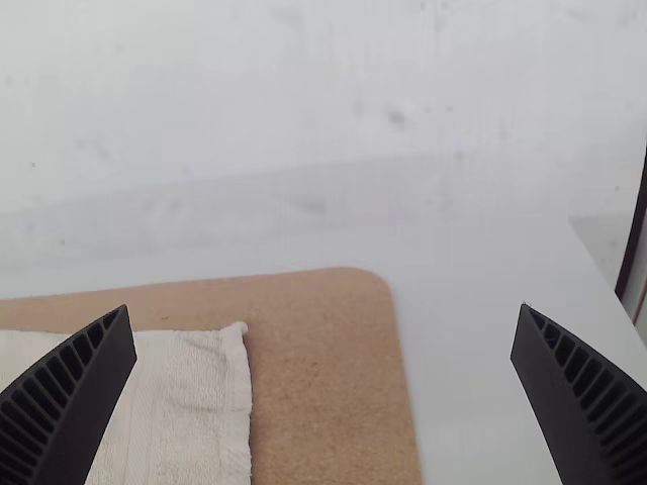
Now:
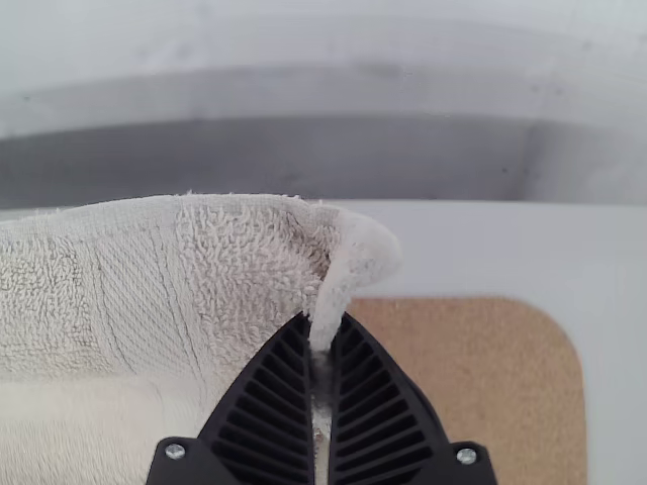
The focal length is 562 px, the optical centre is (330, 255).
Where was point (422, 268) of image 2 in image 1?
[299, 256]
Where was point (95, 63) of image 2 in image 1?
[116, 212]
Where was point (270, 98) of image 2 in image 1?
[241, 237]
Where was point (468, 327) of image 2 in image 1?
[322, 275]
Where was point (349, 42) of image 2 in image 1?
[288, 186]
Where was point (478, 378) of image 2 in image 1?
[326, 295]
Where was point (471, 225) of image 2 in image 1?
[330, 236]
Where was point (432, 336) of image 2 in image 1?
[300, 281]
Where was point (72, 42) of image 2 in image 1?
[99, 194]
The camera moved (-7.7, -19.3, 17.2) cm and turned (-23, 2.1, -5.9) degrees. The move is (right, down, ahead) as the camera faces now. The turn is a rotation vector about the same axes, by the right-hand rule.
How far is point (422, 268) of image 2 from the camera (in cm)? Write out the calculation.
Match in image 1: (299, 256)
Lens distortion: small
With the camera's turn undone = (299, 256) rotated by (23, -2.1, 5.9) degrees = (287, 13)
Disparity in y = 13 - 268 = -255 px
Pixels from centre = 13 - 255 = -242 px
Depth = (focal length * move down - pixels from centre * move ahead) / disparity = (562 * (-19.3) - (-242) * 17.2) / (-255) = (-10846.6 - (-4162.4)) / (-255) = -6684.2 / (-255) = 26.2 cm
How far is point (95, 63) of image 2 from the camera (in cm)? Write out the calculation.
Match in image 1: (116, 212)
Lens distortion: too large to triangulate
Depth by eye ~ 50.4 cm
